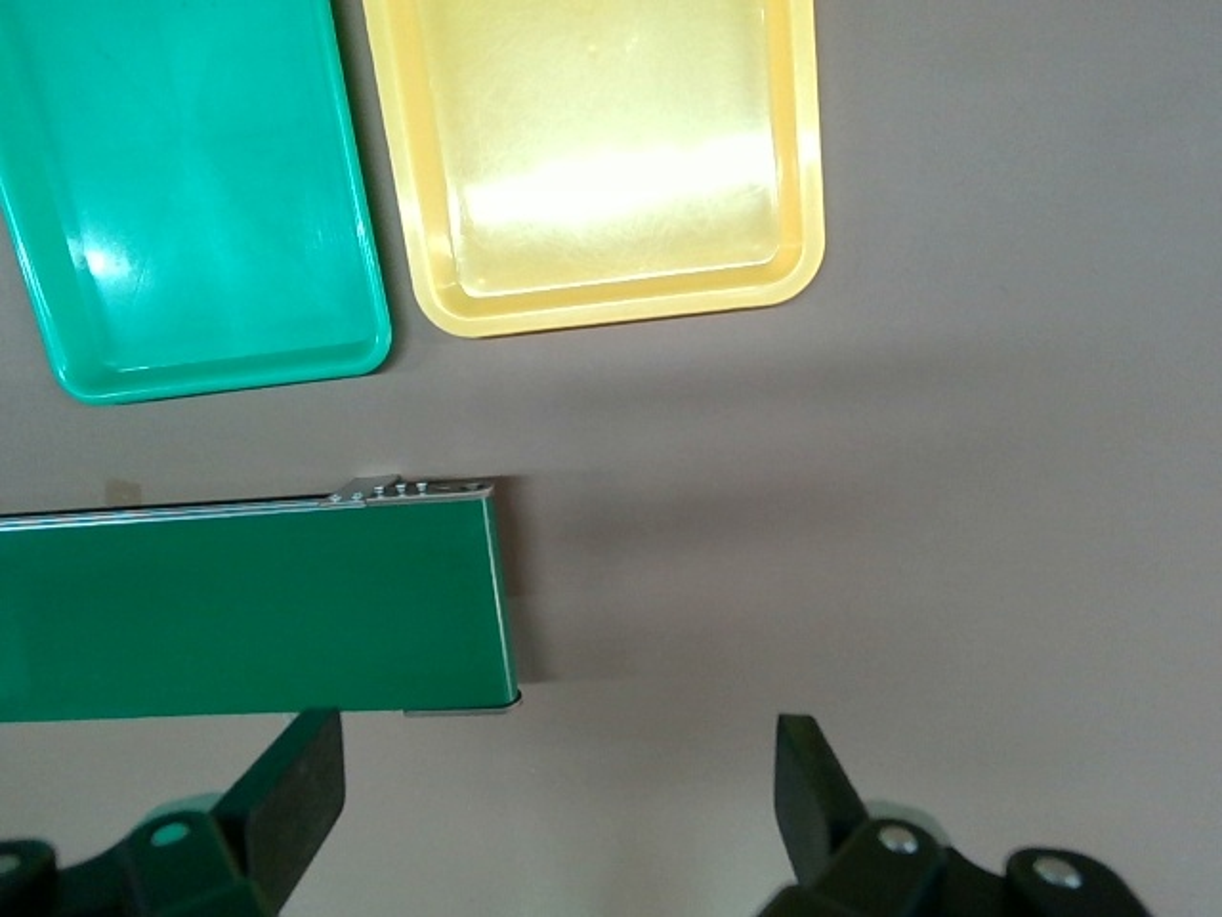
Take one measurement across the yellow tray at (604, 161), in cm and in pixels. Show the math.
Physical size ≈ 26.3 cm
Edge pixels: (394, 169), (817, 148)
Apparent size = √((817 − 394)² + (169 − 148)²) = 424 px
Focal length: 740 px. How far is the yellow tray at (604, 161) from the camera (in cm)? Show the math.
Distance from the camera = focal length × physical size ÷ apparent size = 740 × 26.3 ÷ 424 = 45.9 cm
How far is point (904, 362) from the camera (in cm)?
49.6
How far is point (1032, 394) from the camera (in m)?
0.49
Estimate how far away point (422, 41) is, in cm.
46.8
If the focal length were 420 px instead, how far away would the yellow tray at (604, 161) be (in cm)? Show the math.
Distance from the camera = focal length × physical size ÷ apparent size = 420 × 26.3 ÷ 424 = 26.1 cm
